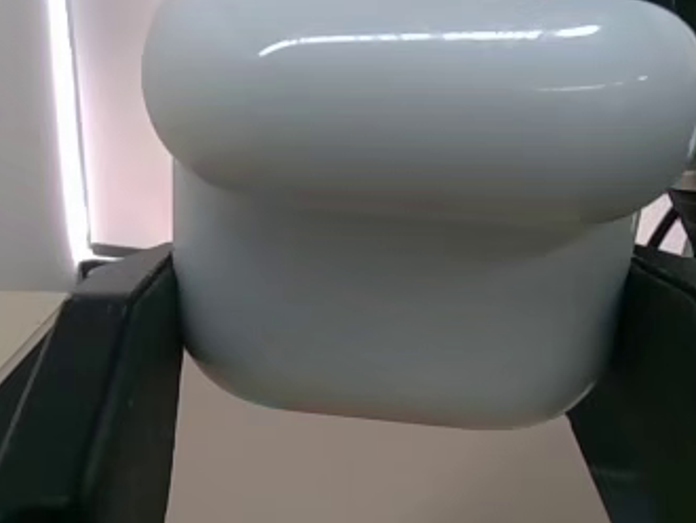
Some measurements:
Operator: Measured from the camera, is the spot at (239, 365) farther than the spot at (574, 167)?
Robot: yep
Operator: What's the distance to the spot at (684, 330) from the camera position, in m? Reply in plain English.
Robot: Close to 0.081 metres.
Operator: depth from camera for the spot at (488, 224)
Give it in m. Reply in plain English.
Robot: It's roughly 0.082 metres from the lens.
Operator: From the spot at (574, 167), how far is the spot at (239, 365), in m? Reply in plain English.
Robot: Approximately 0.043 metres.
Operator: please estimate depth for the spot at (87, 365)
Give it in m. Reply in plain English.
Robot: Maybe 0.071 metres.
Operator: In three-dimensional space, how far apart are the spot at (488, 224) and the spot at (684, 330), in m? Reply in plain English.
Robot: Roughly 0.021 metres.
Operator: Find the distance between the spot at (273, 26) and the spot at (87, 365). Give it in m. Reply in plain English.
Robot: Straight line: 0.034 metres.
